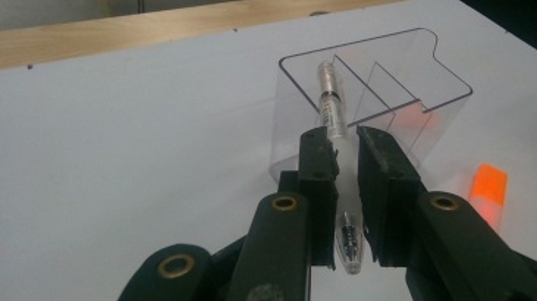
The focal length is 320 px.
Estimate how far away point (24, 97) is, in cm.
26.5
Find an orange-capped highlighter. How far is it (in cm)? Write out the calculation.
Pixel: (486, 197)
Endpoints: (472, 193), (503, 199)
Apparent size = √((503 - 472)² + (199 - 193)²) = 32 px
Physical size ≈ 2.5 cm
Depth = focal length · physical size / apparent size = 320 · 2.5 / 32 = 25.0 cm
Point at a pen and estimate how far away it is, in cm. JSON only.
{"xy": [348, 218], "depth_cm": 8.9}
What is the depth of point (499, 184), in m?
0.265
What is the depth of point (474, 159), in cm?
30.2
